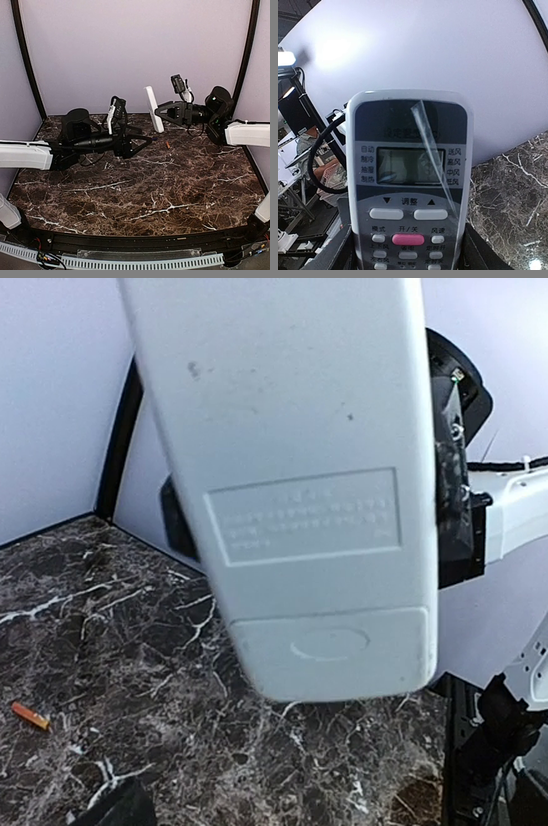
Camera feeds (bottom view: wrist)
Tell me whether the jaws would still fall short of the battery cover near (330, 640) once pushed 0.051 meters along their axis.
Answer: no
